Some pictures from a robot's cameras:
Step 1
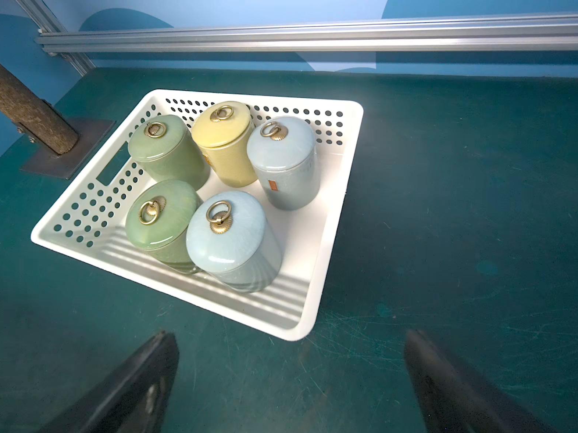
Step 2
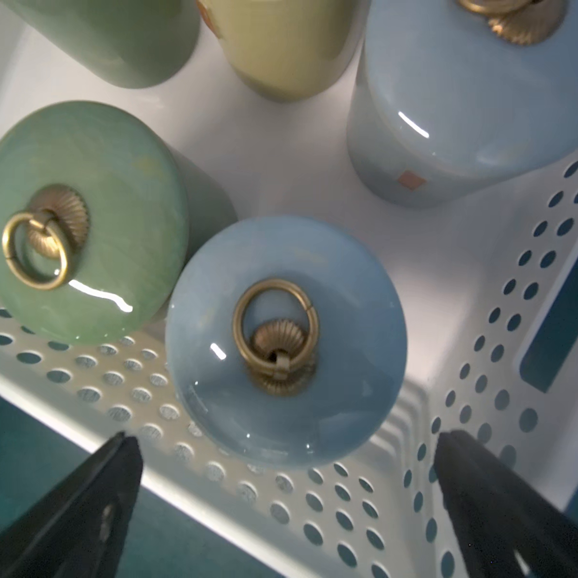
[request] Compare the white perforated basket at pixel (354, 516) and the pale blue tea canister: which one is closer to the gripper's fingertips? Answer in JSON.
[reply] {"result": "pale blue tea canister"}
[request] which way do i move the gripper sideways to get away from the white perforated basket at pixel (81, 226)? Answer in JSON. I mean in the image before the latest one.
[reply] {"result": "right"}
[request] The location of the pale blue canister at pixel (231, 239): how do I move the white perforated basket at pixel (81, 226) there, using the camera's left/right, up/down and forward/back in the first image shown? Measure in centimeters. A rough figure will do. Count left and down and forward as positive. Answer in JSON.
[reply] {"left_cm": -22, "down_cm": 0, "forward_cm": -10}
